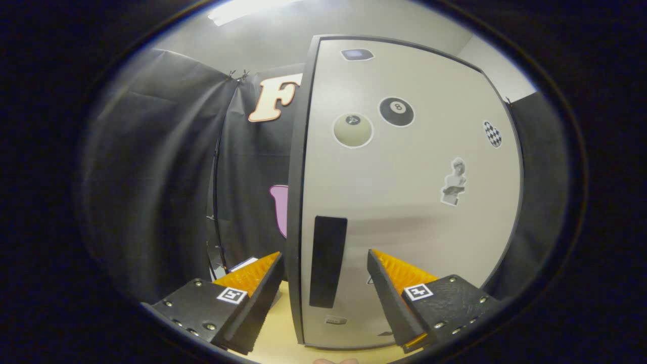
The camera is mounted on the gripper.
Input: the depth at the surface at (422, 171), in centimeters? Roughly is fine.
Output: 17 cm.
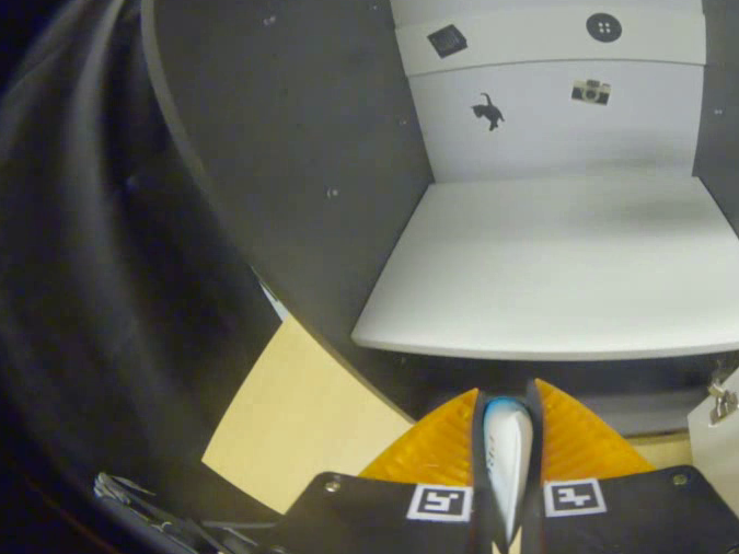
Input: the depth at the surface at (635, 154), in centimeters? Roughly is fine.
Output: 31 cm.
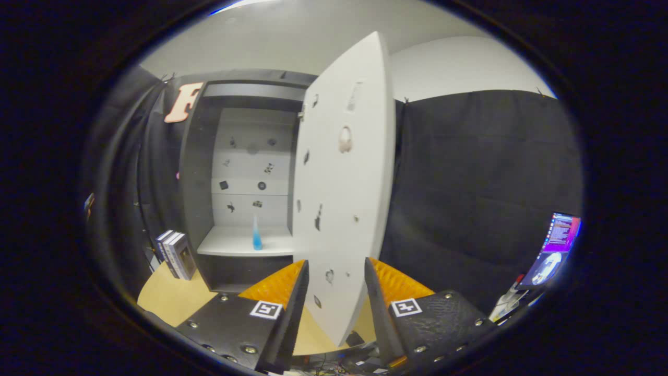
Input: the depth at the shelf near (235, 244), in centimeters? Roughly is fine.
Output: 50 cm.
